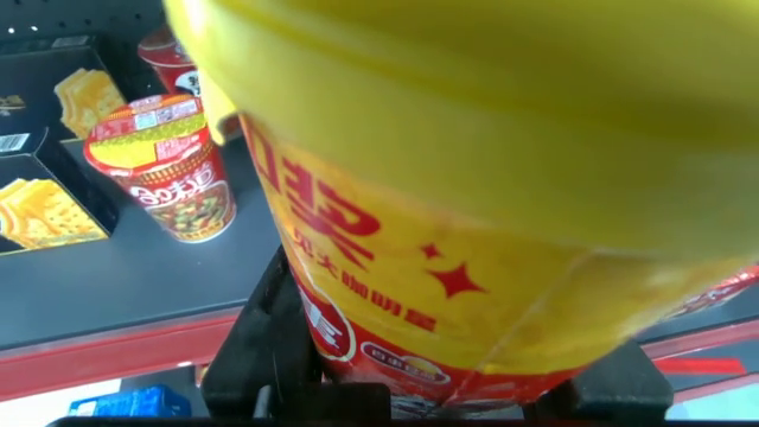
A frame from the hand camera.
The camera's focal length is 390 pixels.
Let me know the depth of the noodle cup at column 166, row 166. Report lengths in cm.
26.8 cm
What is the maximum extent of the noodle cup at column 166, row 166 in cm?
12.1 cm
